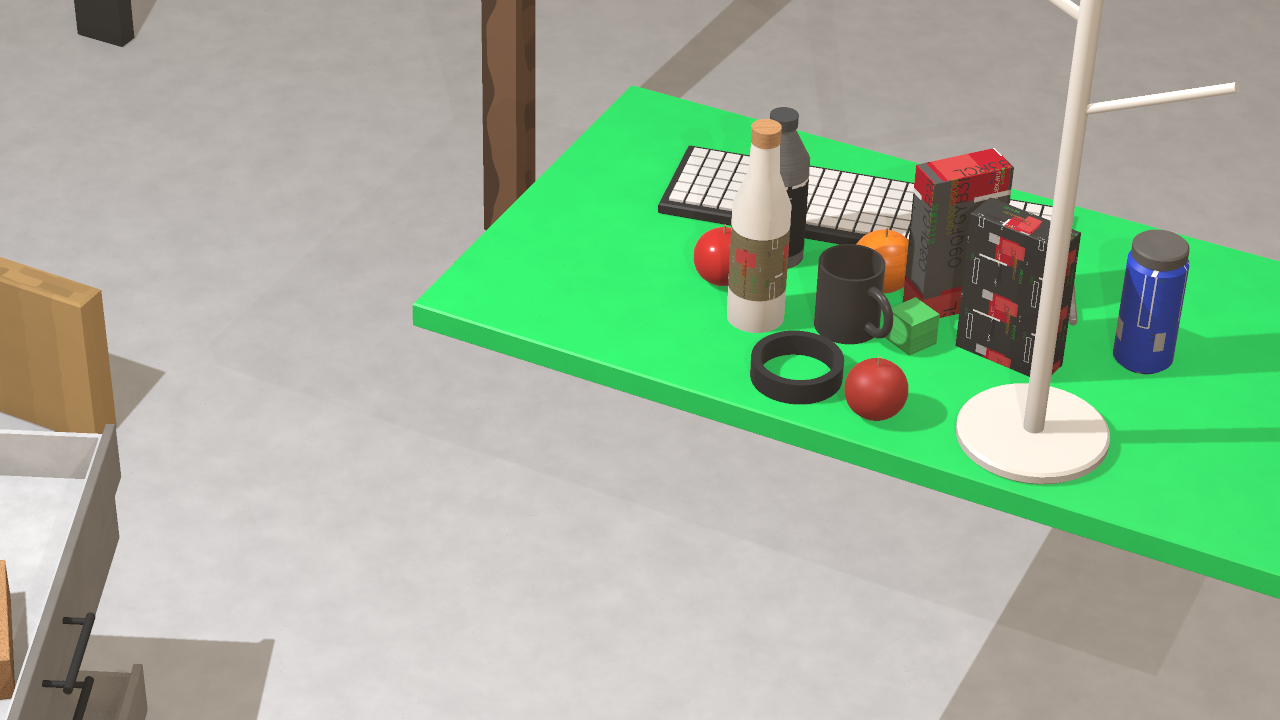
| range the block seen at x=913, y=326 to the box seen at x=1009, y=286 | 0.1 m. |
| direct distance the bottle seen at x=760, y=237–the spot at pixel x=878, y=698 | 1.2 m. |
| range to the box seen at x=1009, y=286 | 2.7 m. |
